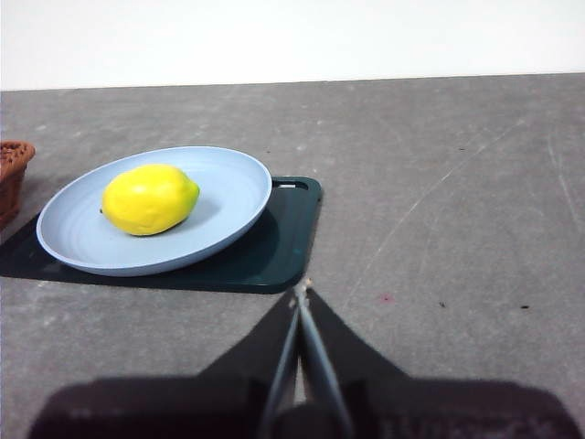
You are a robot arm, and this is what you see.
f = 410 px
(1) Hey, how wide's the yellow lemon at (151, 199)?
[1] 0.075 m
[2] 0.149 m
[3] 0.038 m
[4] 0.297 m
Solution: 1
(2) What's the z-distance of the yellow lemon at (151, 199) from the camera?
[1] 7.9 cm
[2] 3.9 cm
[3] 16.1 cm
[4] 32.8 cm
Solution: 4
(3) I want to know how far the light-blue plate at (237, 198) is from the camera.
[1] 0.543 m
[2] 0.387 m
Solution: 2
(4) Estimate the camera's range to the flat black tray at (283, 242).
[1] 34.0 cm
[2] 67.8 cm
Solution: 1
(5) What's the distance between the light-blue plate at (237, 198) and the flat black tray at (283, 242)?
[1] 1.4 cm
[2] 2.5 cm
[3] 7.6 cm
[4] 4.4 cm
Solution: 3
